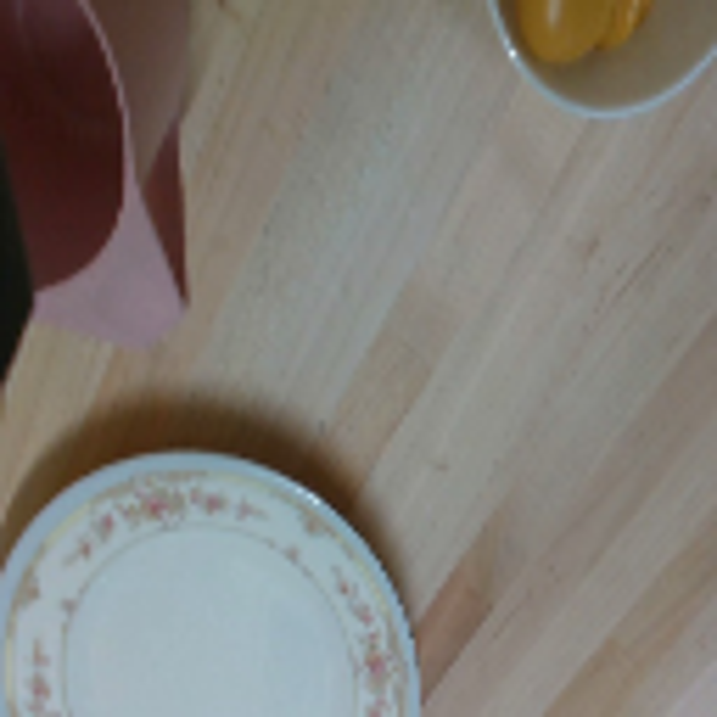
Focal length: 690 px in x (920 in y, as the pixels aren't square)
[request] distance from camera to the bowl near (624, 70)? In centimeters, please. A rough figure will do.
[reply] 27 cm
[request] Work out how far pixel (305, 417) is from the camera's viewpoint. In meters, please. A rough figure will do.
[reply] 0.36 m
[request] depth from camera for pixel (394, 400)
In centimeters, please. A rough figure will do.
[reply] 36 cm
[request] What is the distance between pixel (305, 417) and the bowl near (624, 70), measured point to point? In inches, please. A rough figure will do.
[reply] 8 in
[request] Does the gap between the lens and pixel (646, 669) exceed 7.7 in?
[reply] Yes
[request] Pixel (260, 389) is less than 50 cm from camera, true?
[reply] Yes
